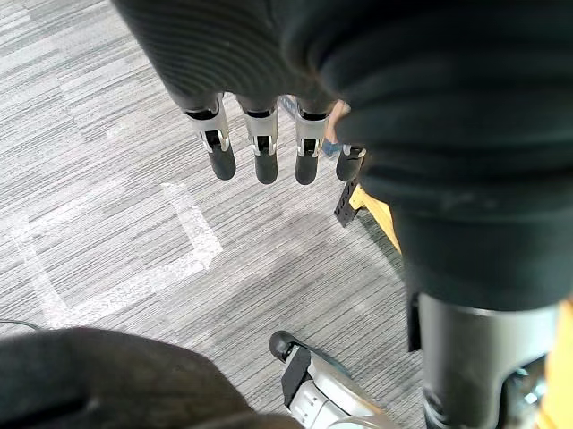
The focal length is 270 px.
(1) Which object has the greater depth, the surface at [65, 23] or the surface at [338, 319]?
Solution: the surface at [65, 23]
(2) Which object has the greater depth, the surface at [85, 41] or the surface at [15, 235]?
Solution: the surface at [85, 41]
(3) Which object has the greater depth, the surface at [312, 203] or the surface at [230, 75]?
Solution: the surface at [312, 203]
(4) Estimate the real-world distance between the surface at [65, 23] and the surface at [230, 75].
Solution: approximately 116.0 centimeters
(5) Could you estimate how far the surface at [167, 288] is from the camera?
Solution: approximately 59.0 centimeters
